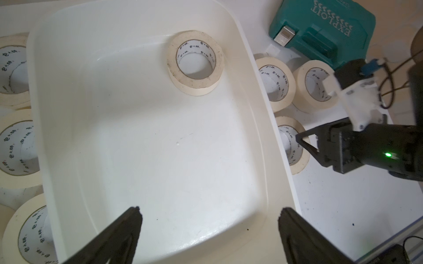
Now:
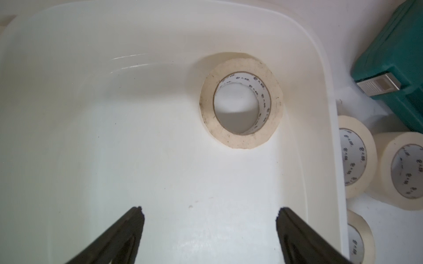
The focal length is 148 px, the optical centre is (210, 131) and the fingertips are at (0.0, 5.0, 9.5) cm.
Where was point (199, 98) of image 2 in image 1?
[166, 60]
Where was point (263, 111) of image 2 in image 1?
[213, 64]
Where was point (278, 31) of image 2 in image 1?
[206, 8]
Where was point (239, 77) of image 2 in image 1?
[192, 45]
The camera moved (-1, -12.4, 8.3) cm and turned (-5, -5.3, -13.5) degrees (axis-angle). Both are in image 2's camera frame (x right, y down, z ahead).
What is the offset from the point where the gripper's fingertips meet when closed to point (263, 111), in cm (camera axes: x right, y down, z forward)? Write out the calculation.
Same point in image 1: (213, 64)
Lens distortion: small, but non-square pixels can throw off triangulation
Depth ≈ 21.7 cm
Right of the camera ≈ 7.8 cm
Down from the camera ≈ -2.7 cm
Offset = (right, down, depth) − fingertips = (7.8, -2.7, 21.7) − (0.0, 5.0, 9.5) = (7.8, -7.7, 12.2) cm
Between the fingers? no
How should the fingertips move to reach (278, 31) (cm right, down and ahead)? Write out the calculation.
Same point in image 1: (206, 8)
Lens distortion: small, but non-square pixels can throw off triangulation
Depth ≈ 17.6 cm
Right of the camera ≈ 8.0 cm
Down from the camera ≈ -11.1 cm
Offset = (right, down, depth) − fingertips = (8.0, -11.1, 17.6) − (0.0, 5.0, 9.5) = (8.0, -16.1, 8.1) cm
Between the fingers? no
